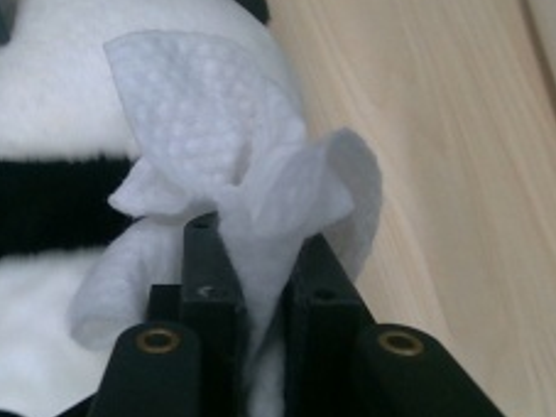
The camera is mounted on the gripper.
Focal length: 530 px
Quick one: the white wet wipe @ (226, 153) or the spot at pixel (194, 305), which is farther out from the camera? -> The white wet wipe @ (226, 153).
Could you check which is nearer to the camera, the spot at pixel (295, 261) or the spot at pixel (520, 410)? -> The spot at pixel (295, 261).
What's the as-the-crow-flies distance from the white wet wipe @ (226, 153) to the spot at pixel (410, 295)? No need to be exact. Spell it out. -> One hundred fifty-four millimetres.
What depth would a depth sensor at the camera report for the spot at pixel (309, 271)? No need to be exact. Spell it out. -> Eighty-six millimetres.
